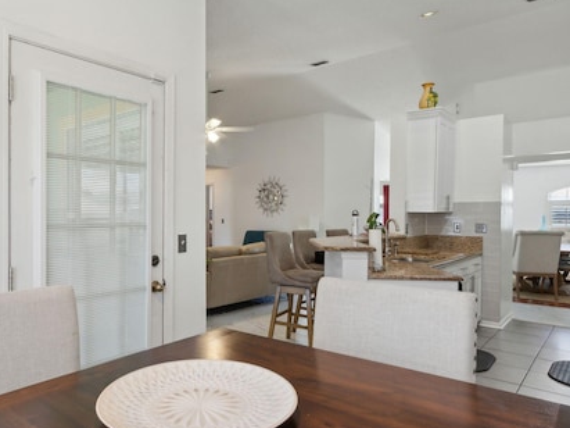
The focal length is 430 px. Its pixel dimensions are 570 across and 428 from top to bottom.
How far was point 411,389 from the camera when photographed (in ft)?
3.72

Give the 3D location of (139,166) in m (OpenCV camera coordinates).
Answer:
(-0.84, -0.28, 2.39)

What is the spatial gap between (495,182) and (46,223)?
176 inches

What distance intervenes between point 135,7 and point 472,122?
12.9 feet

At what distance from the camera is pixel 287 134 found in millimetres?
8109

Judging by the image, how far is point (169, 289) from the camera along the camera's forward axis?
8.49ft

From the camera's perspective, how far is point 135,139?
2.37 meters

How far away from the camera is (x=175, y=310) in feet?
8.61

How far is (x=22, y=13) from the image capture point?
189 centimetres

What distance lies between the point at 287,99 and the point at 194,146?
4.68 metres

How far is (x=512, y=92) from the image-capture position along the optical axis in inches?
223

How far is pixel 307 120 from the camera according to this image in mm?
7846

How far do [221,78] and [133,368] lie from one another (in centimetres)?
531

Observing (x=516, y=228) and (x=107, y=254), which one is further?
(x=516, y=228)

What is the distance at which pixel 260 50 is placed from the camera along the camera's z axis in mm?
4804

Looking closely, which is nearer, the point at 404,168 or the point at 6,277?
the point at 6,277

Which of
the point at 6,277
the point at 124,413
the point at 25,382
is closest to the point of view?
the point at 124,413

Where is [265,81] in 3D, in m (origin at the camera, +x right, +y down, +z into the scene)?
(-0.30, -1.94, 6.29)

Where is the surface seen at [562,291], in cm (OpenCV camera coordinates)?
(421, 117, 739)

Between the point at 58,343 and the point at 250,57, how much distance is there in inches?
172

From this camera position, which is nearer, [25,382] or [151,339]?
[25,382]

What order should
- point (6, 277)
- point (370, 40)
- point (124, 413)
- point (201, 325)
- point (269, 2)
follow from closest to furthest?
point (124, 413), point (6, 277), point (201, 325), point (269, 2), point (370, 40)

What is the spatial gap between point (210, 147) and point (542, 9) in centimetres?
576
